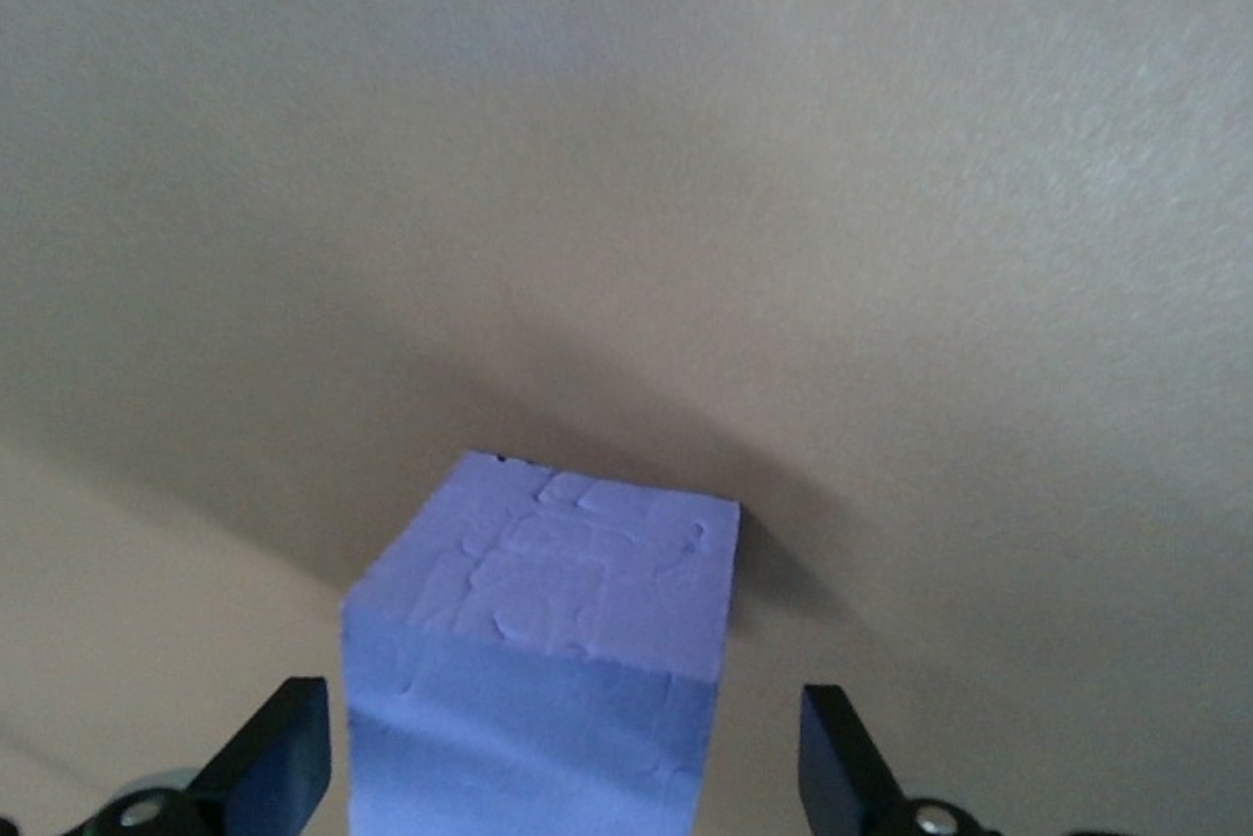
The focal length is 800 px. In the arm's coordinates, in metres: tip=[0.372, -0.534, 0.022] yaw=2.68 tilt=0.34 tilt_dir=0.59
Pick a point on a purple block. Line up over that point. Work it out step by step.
Purple block: pixel (538, 714)
Going straight down, the gripper lands at: (566, 723)
Offset right in the image ≈ 0.005 m, ignoring height (the point only appears left of the landing spot because of the viewpoint)
Offset up in the image ≈ 0.031 m
Image right, in the arm's axes = (cos(yaw), sin(yaw)) = (cos(2.68), sin(2.68)) = (-0.895, 0.445)
Image up, in the arm's axes = (-sin(yaw), cos(yaw)) = (-0.445, -0.895)
Move = offset right × image right + offset up × image up = 0.005 × (-0.895, 0.445) + 0.031 × (-0.445, -0.895) = (-0.018, -0.026) m
Target = tip + move = (0.372, -0.534) + (-0.018, -0.026) = (0.354, -0.560) m
Distance to move = √((-0.018)² + (-0.026)²) = 0.032 m
Already lined up (within 0.02 m)? 0.032 ≥ 0.02, so no
